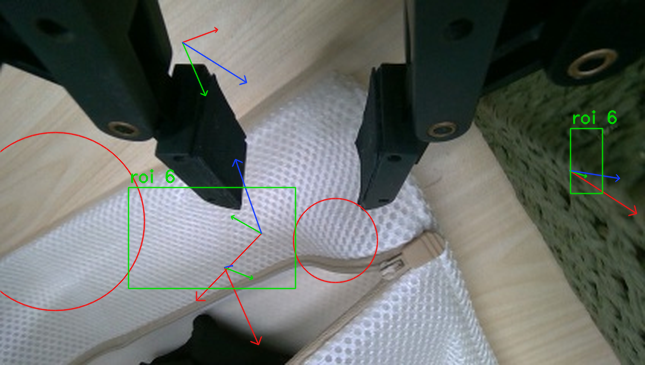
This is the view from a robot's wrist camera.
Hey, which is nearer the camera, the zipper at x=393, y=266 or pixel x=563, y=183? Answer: Pixel x=563, y=183 is in front.
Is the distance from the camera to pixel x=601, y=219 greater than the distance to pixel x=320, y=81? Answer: No
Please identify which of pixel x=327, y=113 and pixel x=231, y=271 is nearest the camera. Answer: Pixel x=327, y=113 is in front.
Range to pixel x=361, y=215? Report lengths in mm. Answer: About 136 millimeters from the camera.
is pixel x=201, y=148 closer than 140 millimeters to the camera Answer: Yes
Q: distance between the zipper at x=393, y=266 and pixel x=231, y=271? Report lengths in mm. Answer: I get 99 millimeters.
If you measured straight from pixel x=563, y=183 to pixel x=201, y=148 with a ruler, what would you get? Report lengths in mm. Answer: roughly 83 millimeters
